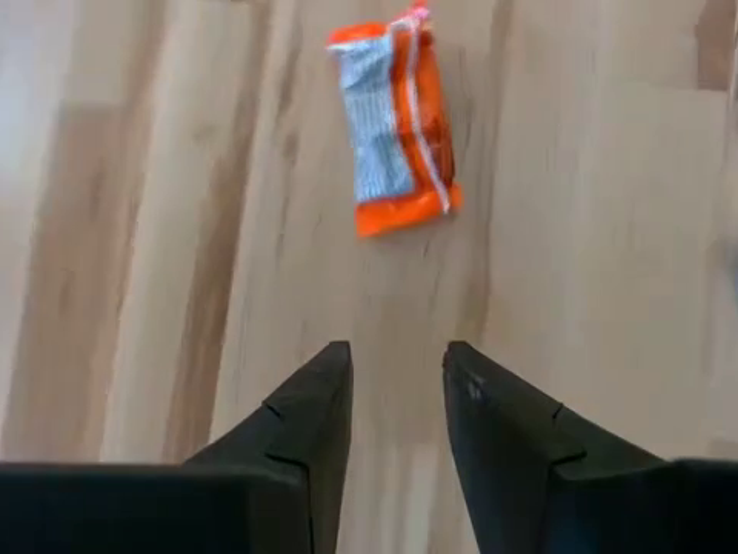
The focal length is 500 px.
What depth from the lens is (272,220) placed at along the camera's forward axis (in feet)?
0.646

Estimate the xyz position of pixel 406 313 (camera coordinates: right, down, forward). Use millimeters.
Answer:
(14, 14, 191)

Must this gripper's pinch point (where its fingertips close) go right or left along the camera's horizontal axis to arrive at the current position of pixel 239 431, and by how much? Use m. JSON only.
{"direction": "left", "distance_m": 0.025}

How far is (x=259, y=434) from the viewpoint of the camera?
65 mm

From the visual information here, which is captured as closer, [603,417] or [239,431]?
[239,431]

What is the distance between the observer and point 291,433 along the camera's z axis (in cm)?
6.5

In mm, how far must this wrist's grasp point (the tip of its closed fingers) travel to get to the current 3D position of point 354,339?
83

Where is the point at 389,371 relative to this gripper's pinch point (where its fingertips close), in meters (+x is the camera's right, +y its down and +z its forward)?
(0.000, 0.016, 0.080)

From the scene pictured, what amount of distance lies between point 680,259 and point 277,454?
178mm

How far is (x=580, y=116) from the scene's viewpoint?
0.624 feet

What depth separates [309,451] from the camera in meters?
0.061

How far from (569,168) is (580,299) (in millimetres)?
49

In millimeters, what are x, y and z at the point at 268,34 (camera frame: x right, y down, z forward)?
(-41, -99, 202)

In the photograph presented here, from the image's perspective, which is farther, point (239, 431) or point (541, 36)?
point (541, 36)

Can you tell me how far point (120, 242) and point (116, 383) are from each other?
5.8 cm

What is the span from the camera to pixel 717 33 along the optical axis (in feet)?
0.618

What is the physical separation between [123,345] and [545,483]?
0.600 feet

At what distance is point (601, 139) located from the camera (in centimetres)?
18.9

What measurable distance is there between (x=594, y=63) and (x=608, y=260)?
0.247ft

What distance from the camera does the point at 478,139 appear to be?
0.632ft

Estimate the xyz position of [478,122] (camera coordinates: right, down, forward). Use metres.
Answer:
(0.042, -0.059, 0.193)

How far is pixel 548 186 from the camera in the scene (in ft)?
0.622

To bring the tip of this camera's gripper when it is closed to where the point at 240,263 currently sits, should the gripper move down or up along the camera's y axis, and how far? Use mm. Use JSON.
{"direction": "up", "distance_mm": 25}

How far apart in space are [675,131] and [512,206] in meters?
0.066

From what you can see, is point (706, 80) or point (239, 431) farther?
point (706, 80)
